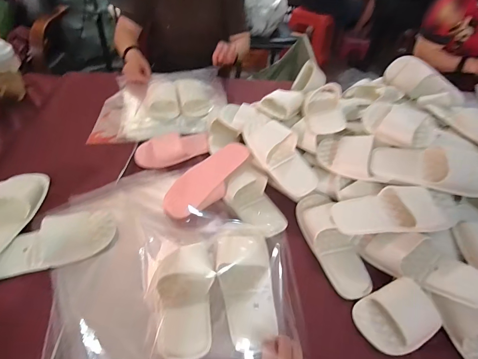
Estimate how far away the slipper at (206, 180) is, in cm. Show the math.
Edges: (163, 209), (250, 155)
Real size parallel to the image plane ~ 23.7 cm
Apparent size = sqrt((250 - 163)**2 + (209 - 155)**2) = 102 px
Focal length ~ 290 px
Depth = focal length * real size / apparent size = 290 * 23.7 / 102 = 67.4 cm
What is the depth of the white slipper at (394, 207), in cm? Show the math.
Edges: (330, 212), (457, 206)
Real size parallel to the image plane ~ 24.7 cm
Apparent size = sqrt((457 - 330)**2 + (212 - 206)**2) = 127 px
Depth = focal length * real size / apparent size = 290 * 24.7 / 127 = 56.4 cm
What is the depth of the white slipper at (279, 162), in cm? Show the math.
Edges: (255, 115), (307, 194)
Real size parallel to the image plane ~ 22.6 cm
Apparent size = sqrt((307 - 255)**2 + (194 - 115)**2) = 95 px
Depth = focal length * real size / apparent size = 290 * 22.6 / 95 = 69.0 cm
